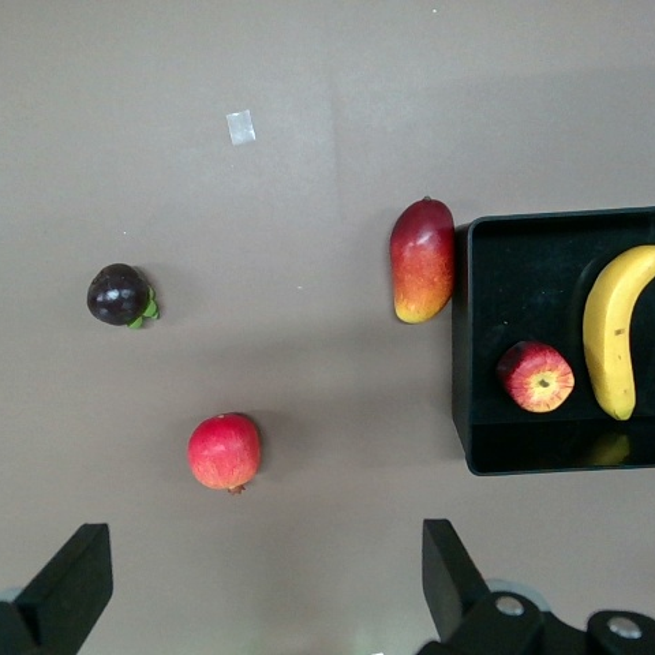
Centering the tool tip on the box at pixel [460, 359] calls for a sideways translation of 6.5 inches right.
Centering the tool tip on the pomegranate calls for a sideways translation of 2.7 inches left.
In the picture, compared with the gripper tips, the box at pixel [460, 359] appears higher.
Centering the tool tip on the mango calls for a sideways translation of 4.7 inches right.
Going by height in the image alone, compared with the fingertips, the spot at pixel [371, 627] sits lower.
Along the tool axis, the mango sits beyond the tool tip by 13.3 inches.
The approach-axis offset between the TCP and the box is 14.1 inches.
